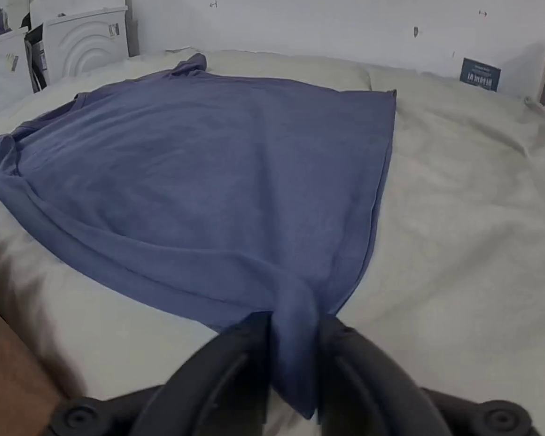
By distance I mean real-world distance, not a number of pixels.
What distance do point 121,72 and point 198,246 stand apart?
937 mm

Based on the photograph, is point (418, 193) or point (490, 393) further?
point (418, 193)

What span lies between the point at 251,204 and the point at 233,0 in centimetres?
132.3

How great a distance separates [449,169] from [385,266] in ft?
0.542

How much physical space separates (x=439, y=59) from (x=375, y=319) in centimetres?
115.7

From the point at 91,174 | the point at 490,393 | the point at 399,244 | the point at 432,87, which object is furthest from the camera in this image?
the point at 432,87

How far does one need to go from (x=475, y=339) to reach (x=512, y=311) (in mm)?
39

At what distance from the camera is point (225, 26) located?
43.29 inches

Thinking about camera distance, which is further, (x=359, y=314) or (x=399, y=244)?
(x=399, y=244)

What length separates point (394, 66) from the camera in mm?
916

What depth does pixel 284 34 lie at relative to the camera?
1023 mm

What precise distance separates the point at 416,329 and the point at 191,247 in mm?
144

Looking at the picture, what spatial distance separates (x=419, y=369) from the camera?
106mm

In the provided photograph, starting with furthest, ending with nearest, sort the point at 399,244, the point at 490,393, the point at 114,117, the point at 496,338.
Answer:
1. the point at 114,117
2. the point at 399,244
3. the point at 496,338
4. the point at 490,393

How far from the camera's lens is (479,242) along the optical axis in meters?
0.162

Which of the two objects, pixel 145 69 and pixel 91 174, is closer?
pixel 91 174

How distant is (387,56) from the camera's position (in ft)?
2.970

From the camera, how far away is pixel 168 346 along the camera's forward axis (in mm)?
126

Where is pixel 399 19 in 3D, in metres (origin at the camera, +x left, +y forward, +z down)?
(-0.497, 0.788, -0.796)

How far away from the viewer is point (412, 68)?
2.913 feet

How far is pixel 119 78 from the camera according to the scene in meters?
0.672

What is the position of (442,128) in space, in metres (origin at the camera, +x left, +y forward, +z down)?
(-0.248, 0.321, -0.129)

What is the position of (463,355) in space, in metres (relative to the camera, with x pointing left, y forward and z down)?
(-0.099, 0.106, 0.076)
